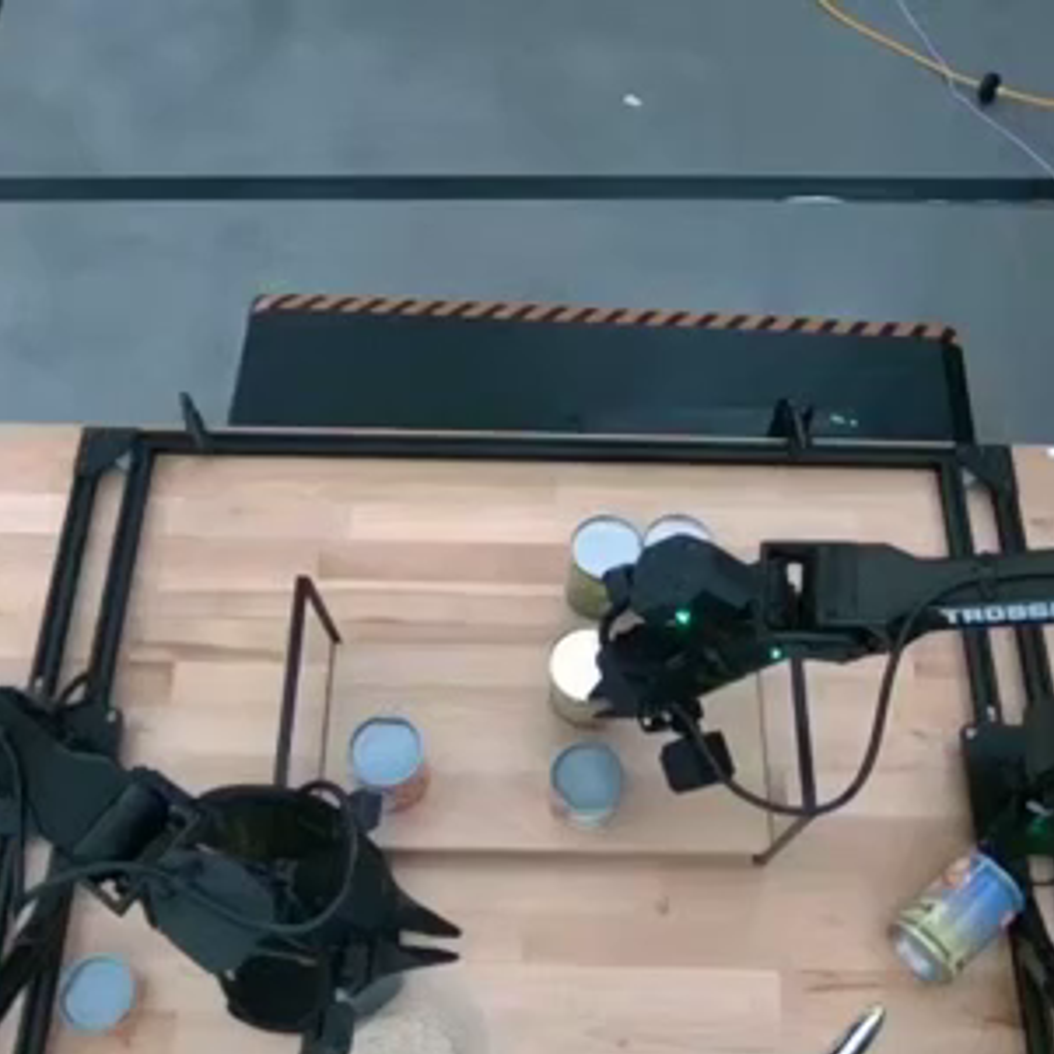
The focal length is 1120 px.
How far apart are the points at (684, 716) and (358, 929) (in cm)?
31.3
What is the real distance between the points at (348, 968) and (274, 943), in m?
0.050
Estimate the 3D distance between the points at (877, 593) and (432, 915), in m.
0.372
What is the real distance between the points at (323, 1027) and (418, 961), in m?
0.085
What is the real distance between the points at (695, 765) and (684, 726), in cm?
3.9
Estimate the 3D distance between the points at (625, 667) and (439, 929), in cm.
22.8
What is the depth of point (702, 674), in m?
0.826
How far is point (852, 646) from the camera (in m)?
0.739
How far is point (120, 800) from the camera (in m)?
0.694
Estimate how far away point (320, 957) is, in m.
0.733
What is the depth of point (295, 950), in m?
0.726
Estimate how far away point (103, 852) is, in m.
0.685
